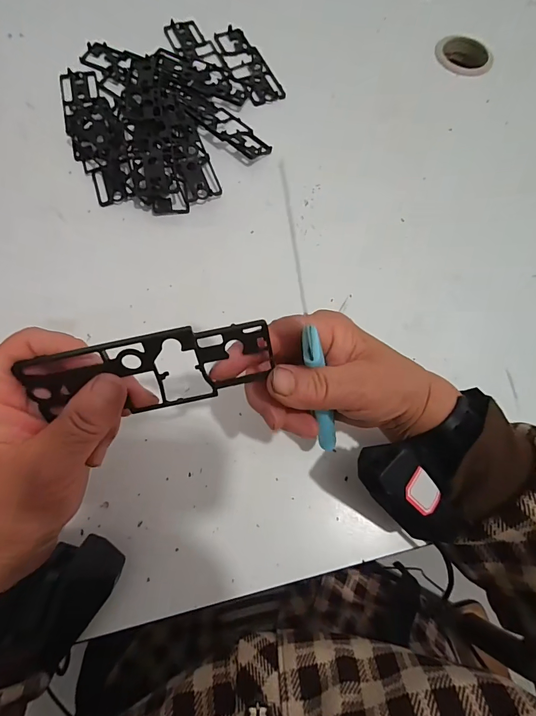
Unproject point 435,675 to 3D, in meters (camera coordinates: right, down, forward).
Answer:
(0.084, 0.160, 0.186)

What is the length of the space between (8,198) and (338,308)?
1.090ft

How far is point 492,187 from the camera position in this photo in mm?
390

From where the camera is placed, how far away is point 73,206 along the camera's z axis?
0.35 meters

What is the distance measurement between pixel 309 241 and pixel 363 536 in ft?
0.84

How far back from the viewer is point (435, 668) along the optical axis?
19.2cm

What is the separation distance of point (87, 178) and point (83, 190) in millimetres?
16

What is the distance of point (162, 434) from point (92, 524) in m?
0.08

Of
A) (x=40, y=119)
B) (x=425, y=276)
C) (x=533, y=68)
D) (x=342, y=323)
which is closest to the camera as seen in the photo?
(x=342, y=323)

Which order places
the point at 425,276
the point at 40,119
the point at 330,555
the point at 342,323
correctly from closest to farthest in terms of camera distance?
the point at 342,323, the point at 330,555, the point at 425,276, the point at 40,119

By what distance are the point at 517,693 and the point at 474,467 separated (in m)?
0.10

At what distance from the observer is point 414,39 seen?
456 millimetres

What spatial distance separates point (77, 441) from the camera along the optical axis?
6.81 inches

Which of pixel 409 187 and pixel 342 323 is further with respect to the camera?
pixel 409 187

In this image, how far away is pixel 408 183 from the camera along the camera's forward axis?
0.38 metres

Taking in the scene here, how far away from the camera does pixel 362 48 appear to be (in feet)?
1.48

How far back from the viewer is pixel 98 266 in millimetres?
335

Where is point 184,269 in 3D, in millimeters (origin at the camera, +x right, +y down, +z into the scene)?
(-76, -80, 335)

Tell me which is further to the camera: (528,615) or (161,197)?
(161,197)

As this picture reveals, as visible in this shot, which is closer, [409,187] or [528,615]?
[528,615]

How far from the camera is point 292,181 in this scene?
37.6 centimetres

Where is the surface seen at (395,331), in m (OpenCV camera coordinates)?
(0.111, -0.024, 0.323)

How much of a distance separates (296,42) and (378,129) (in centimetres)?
16.4
